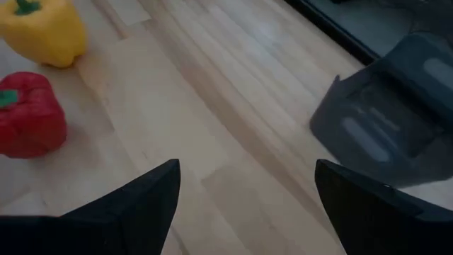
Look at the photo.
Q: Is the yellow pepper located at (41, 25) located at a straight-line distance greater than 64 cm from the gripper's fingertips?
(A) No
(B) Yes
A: (A)
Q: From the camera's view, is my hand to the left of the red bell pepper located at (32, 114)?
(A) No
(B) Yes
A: (A)
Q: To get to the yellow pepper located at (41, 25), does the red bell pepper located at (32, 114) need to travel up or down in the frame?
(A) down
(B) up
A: (B)
